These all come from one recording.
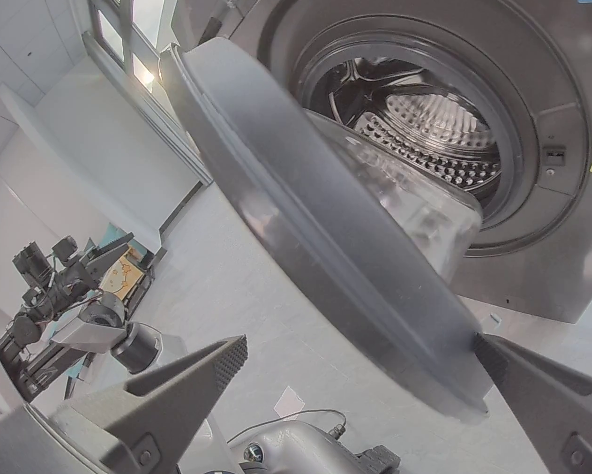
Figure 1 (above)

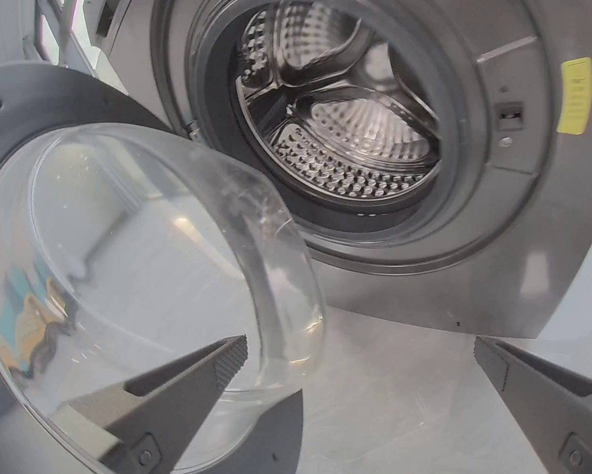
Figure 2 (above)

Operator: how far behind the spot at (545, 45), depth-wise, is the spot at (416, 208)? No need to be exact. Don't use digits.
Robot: Twenty centimetres
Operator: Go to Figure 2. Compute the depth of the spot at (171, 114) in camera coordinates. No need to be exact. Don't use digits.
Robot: Thirty-three centimetres
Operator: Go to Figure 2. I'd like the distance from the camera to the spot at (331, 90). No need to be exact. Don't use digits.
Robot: Forty-seven centimetres
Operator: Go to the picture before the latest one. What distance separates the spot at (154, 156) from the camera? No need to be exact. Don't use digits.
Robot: Three hundred twenty-five centimetres
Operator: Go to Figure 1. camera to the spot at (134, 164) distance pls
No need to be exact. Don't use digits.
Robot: Three hundred thirteen centimetres
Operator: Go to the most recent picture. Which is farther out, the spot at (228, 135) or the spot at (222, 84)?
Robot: The spot at (228, 135)
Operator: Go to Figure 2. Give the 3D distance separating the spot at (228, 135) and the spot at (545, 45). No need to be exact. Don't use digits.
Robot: Thirty-six centimetres
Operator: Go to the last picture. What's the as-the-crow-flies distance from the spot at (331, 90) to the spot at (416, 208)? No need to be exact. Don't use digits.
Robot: Thirty-six centimetres
